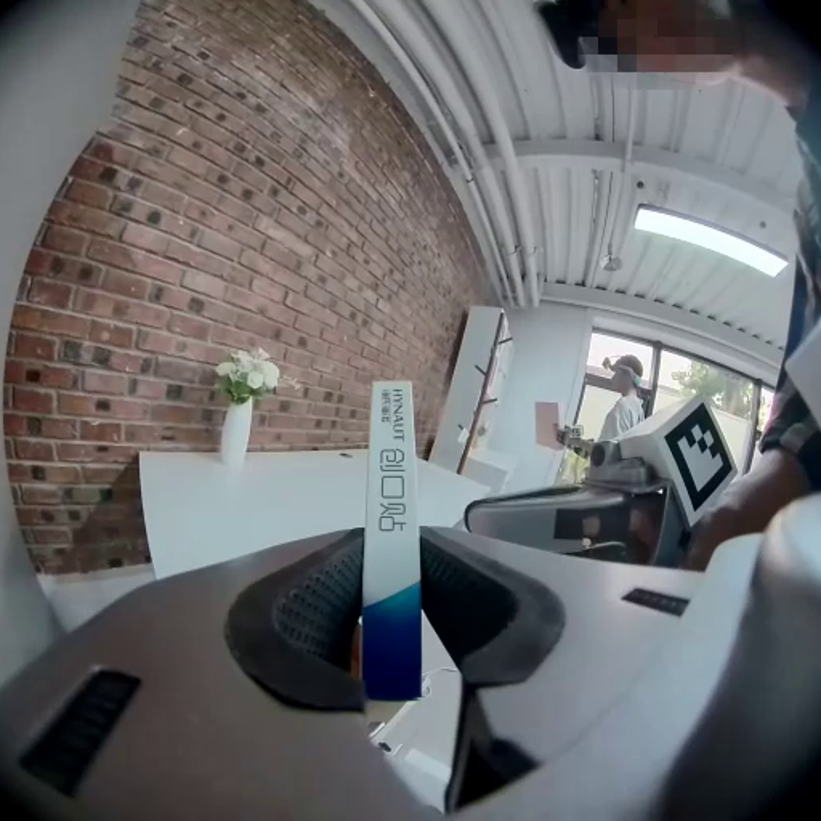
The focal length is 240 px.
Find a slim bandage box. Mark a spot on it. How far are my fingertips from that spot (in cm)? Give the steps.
Where the fingertips would meet: at (407, 525), depth ~ 11.0 cm
Slim bandage box: at (393, 467), depth ~ 10.3 cm
Ahead = object depth - fingertip depth = 10.3 - 11.0 = -0.7 cm
Right of the fingertips ~ -0.7 cm
Down from the fingertips ~ -3.0 cm
Distance = sqrt(ahead**2 + right**2 + down**2) = sqrt((-0.7)**2 + (-0.7)**2 + (-3.0)**2) = 3.2 cm
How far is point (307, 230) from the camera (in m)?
0.654
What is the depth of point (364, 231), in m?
0.835
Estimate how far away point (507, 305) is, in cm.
268.3
